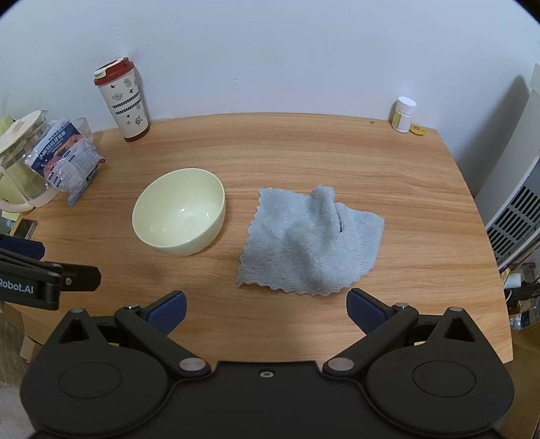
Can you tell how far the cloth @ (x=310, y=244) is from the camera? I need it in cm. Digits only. 27.3
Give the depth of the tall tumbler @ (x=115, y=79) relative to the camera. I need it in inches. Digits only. 13.7
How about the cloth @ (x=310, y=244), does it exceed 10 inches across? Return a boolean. false
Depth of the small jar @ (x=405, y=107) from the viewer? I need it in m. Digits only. 0.380
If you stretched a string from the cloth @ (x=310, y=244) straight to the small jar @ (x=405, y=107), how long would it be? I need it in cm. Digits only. 34.9
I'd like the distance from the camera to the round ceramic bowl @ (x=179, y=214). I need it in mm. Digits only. 319
